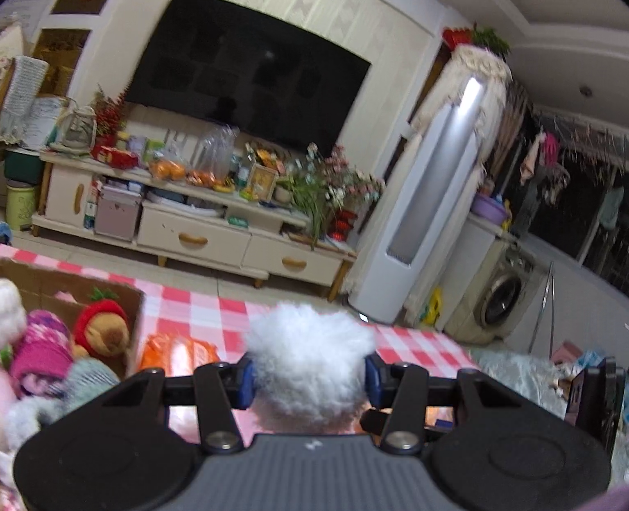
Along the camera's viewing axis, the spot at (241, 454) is 0.052 meters out.
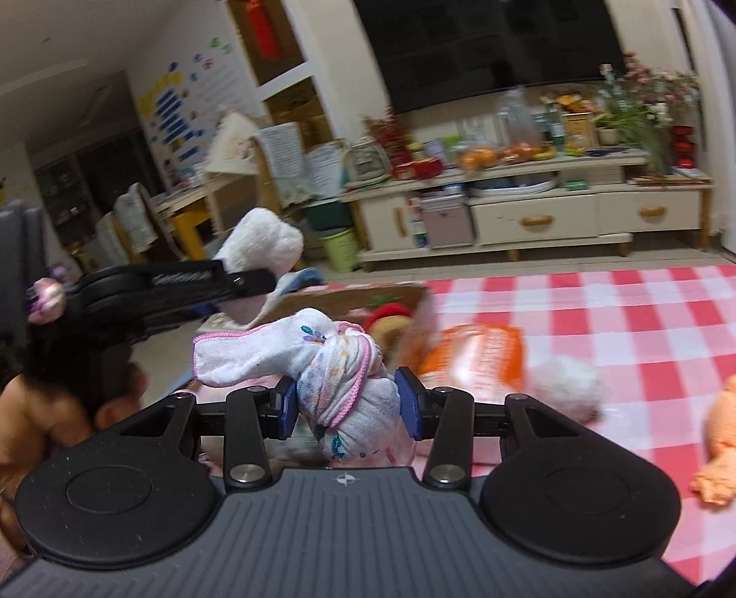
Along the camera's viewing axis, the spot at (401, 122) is 1.431 meters out.
